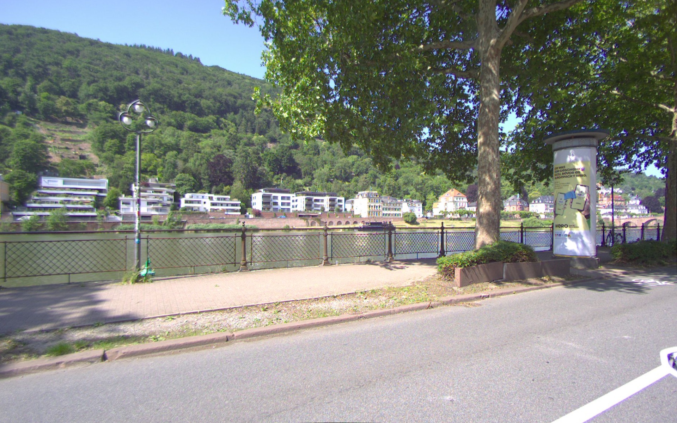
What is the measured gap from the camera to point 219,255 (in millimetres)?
9021

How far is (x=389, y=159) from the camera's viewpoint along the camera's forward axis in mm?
10646

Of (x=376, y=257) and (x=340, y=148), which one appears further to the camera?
(x=376, y=257)

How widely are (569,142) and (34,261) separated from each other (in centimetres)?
1485

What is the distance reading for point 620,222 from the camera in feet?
68.2

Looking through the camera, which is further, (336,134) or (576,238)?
(576,238)

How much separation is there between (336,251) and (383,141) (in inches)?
291

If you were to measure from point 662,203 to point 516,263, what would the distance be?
13.3 metres

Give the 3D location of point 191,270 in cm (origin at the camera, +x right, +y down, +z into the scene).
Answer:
(-381, 138, 885)

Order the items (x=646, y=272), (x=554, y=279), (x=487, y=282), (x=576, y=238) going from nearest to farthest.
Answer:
(x=487, y=282) < (x=554, y=279) < (x=646, y=272) < (x=576, y=238)

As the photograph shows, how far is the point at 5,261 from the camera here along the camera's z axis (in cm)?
712

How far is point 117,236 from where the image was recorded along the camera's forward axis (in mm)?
7941

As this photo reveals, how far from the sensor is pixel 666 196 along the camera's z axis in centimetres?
1623

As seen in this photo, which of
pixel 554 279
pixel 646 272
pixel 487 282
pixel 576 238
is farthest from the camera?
pixel 576 238

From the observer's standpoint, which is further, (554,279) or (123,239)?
(554,279)

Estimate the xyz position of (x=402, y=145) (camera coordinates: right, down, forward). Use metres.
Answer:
(1.60, -1.74, 9.10)

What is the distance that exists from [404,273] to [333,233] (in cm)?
269

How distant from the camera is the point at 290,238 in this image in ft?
33.1

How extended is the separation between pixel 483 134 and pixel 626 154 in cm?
2184

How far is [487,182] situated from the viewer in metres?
9.43

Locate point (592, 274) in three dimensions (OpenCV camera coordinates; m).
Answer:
(7.01, 1.61, 9.70)

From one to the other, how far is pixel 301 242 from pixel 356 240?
1.98 metres

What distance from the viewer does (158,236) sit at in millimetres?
8425
